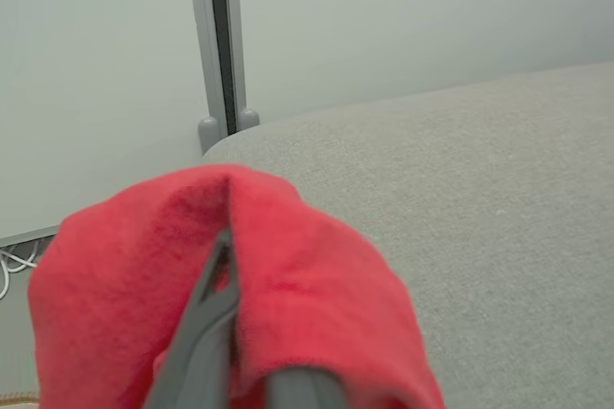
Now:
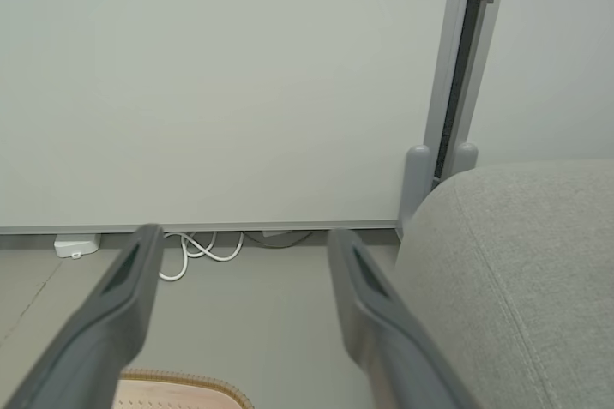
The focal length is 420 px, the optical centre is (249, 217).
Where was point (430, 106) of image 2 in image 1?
[205, 81]
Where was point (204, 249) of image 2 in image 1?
[25, 261]
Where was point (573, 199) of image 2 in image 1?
[290, 151]
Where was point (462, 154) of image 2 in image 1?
[245, 119]
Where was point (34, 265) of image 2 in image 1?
out of view
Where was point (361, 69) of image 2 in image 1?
[129, 54]
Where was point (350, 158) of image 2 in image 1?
[146, 141]
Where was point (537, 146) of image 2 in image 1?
[307, 101]
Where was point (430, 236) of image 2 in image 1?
hidden
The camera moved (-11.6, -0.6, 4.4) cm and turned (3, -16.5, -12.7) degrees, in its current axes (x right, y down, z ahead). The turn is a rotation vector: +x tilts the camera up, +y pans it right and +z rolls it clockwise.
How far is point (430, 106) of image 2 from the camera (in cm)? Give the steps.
In image 1: (205, 81)
Lens distortion: small
Corrected for the turn = (205, 81) rotated by (-3, 16.5, 12.7) degrees = (355, 109)
Parallax in x = 355 - 430 = -75 px
Pixels from centre = 355 - 249 = 106 px
Depth = (focal length * move right - pixels from centre * move ahead) / parallax = (420 * (-11.6) - 106 * 4.4) / (-75) = (-4872 - 466.4) / (-75) = -5338.4 / (-75) = 71.2 cm
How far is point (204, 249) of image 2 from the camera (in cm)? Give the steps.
In image 1: (25, 261)
Lens distortion: small
Corrected for the turn = (25, 261) rotated by (-3, 16.5, 12.7) degrees = (156, 245)
Parallax in x = 156 - 204 = -48 px
Pixels from centre = 156 - 249 = -93 px
Depth = (focal length * move right - pixels from centre * move ahead) / parallax = (420 * (-11.6) - (-93) * 4.4) / (-48) = (-4872 - (-409.2)) / (-48) = -4462.8 / (-48) = 93.0 cm
